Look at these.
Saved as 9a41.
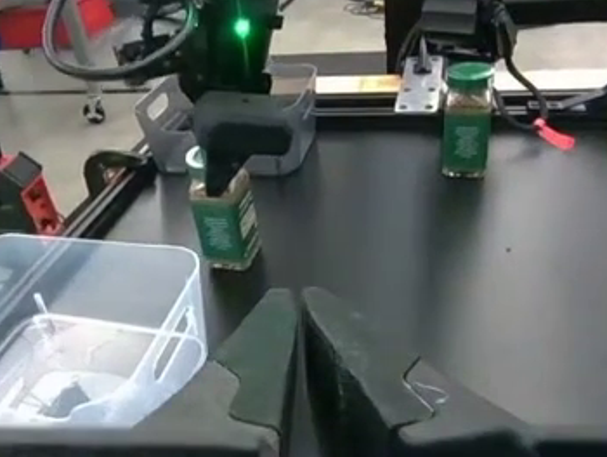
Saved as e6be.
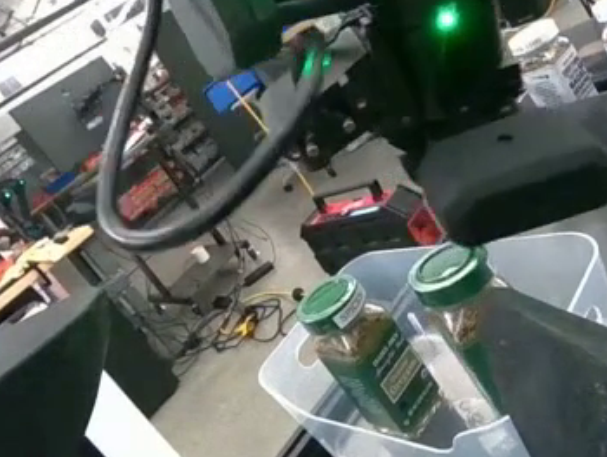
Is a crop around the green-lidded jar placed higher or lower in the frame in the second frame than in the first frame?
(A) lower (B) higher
A
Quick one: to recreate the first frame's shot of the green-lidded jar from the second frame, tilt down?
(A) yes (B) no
A
